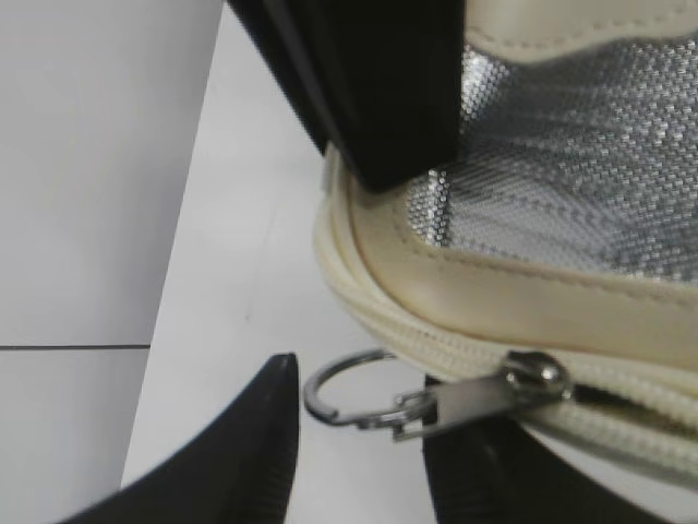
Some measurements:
Using the gripper's own axes, the move from the fingertips to the slider at [534, 377] is 2.8 cm right, 2.4 cm up and 2.5 cm back.
